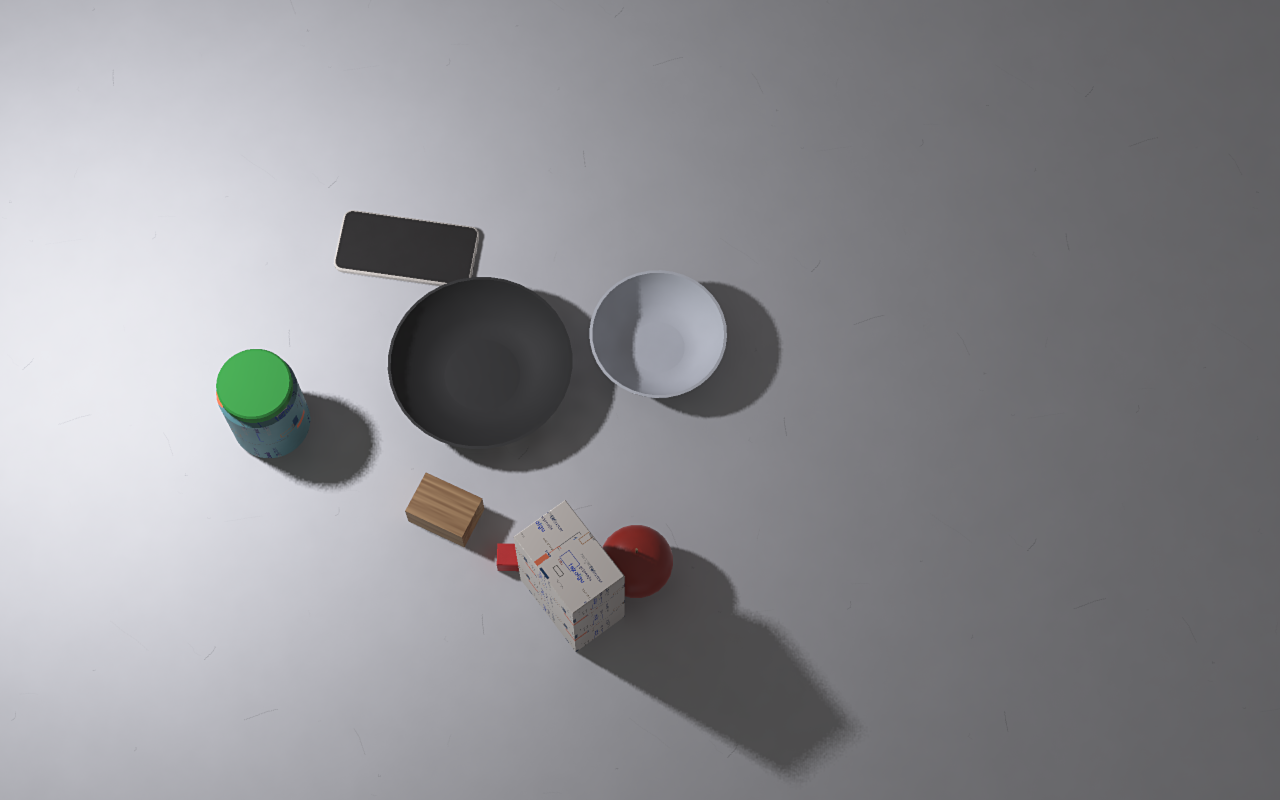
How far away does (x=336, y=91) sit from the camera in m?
2.338

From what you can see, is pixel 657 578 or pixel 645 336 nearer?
pixel 657 578

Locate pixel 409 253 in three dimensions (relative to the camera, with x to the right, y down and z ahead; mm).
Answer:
(-248, -157, 2263)

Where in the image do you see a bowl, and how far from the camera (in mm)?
(480, 362), 2225 mm

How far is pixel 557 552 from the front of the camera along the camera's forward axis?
1.996m

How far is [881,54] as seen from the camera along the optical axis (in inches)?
92.93

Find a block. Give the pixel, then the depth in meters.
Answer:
(506, 557), 2.132 meters

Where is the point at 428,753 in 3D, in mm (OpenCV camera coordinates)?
(-210, 350, 2086)

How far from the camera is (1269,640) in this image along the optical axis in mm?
2134

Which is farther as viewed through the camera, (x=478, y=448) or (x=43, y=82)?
(x=43, y=82)

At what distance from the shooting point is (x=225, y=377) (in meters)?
2.092

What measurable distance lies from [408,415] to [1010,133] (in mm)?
737

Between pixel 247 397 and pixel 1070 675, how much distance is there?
869 millimetres

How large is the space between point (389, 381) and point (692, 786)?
0.516 meters

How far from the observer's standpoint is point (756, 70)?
7.716 feet

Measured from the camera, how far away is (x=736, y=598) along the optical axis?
7.032ft

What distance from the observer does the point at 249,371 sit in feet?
6.873

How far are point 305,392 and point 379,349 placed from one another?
0.090 meters
